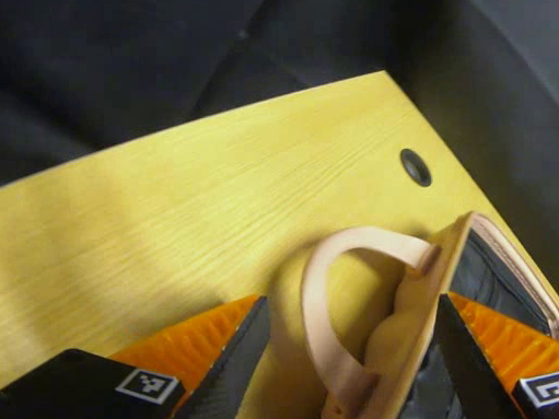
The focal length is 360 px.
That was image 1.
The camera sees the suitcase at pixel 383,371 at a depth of 14.7 cm.
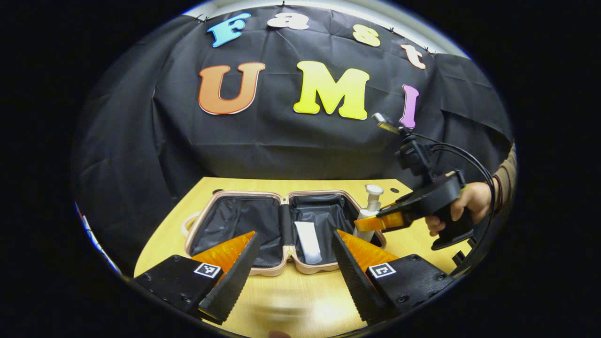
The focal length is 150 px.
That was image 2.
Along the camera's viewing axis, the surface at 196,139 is 53.2 cm out.
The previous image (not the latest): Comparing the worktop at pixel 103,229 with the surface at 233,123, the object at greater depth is the surface at 233,123.
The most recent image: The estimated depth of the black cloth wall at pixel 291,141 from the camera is 60.1 cm.
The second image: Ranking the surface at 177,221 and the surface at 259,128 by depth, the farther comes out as the surface at 259,128.
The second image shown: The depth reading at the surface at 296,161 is 64.5 cm.
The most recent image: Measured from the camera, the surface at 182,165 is 56.7 cm away.
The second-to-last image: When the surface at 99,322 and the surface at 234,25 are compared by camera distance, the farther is the surface at 234,25.
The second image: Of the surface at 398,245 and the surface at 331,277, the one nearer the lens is the surface at 331,277.
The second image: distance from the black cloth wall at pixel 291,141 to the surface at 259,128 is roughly 14.3 cm
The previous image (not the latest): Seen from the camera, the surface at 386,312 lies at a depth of 22.4 cm.
